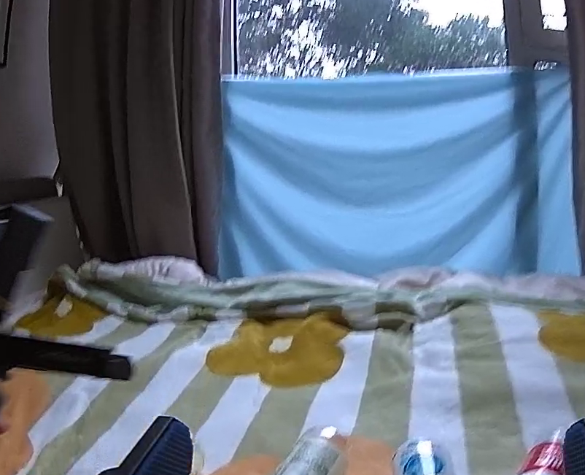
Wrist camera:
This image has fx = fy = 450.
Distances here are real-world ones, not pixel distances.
Between the spot at <105, 341> and the spot at <486, 165>, the distance is 105.3 centimeters.
Between the spot at <105, 341> and the spot at <383, 85>, the one closer to the camera is the spot at <105, 341>.
The distance from the camera to the spot at <486, 165> minus the distance to the spot at <171, 336> comes out to 34.7 centimeters.
The z-distance from the camera to the spot at <232, 433> is 52.0 centimeters.
The vector from the spot at <171, 336> to the spot at <514, 453> has a length of 63.3 centimeters.
